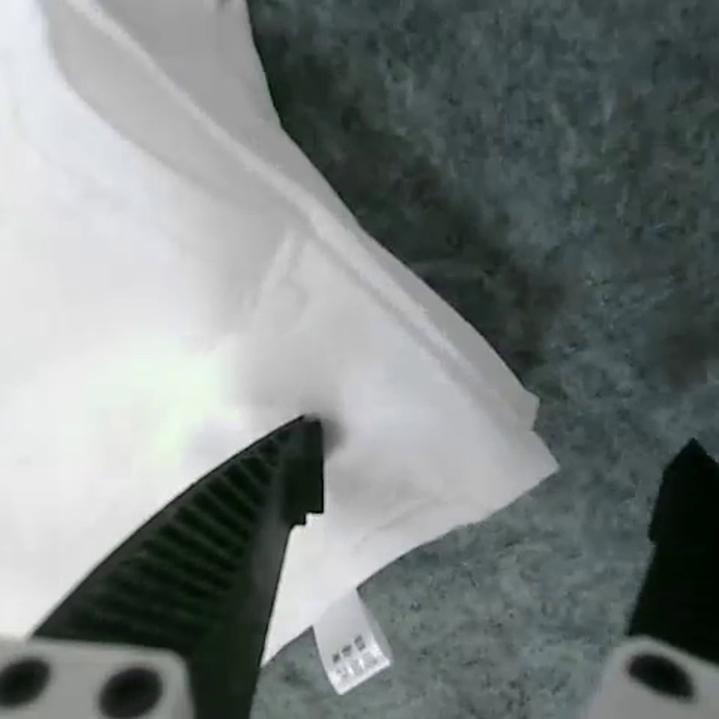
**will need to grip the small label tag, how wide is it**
0.6 inches

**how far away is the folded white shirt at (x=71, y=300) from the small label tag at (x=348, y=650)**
3.6 inches

